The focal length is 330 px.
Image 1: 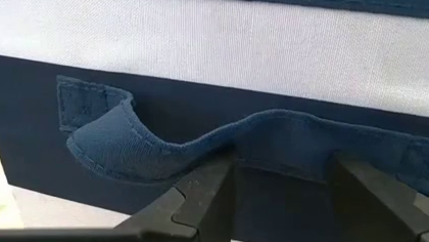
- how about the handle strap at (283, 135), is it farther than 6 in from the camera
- no
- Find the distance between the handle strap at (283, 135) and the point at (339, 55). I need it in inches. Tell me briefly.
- It comes to 1.2 in.
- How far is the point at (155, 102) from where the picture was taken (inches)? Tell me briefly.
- Roughly 4.5 in from the viewpoint.
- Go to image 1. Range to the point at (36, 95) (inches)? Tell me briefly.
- Maybe 5.1 in.
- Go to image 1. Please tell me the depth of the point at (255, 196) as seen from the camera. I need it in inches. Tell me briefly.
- Looks like 4.6 in.
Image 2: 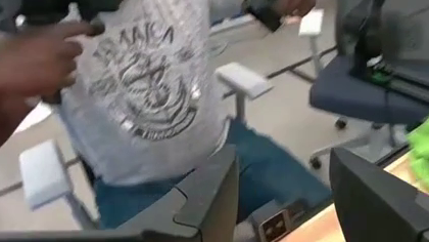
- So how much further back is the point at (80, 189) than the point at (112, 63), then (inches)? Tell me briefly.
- About 47.6 in.
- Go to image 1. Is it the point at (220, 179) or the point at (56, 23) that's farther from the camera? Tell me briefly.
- The farther one is the point at (56, 23).
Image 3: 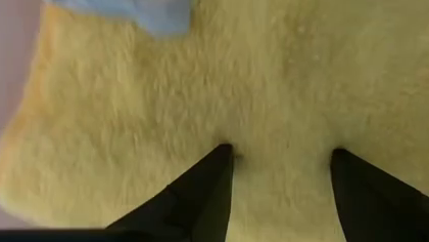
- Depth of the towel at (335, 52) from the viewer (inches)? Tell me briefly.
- 3.8 in.
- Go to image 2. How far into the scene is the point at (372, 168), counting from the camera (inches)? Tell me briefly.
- The point at (372, 168) sits about 3.3 in away.
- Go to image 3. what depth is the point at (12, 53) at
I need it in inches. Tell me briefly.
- Roughly 4.7 in from the viewpoint.
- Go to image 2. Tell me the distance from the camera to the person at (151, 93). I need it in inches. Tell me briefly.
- It's about 29.9 in away.
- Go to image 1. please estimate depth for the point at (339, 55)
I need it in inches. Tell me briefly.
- 3.6 in.
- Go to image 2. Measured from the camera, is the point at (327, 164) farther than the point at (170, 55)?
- yes
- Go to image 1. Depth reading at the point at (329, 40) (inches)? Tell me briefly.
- It's about 3.5 in away.
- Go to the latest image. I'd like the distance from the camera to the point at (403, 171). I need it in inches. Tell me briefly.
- Around 4.1 in.
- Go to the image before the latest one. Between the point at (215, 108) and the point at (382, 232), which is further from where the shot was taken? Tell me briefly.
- That's the point at (215, 108).
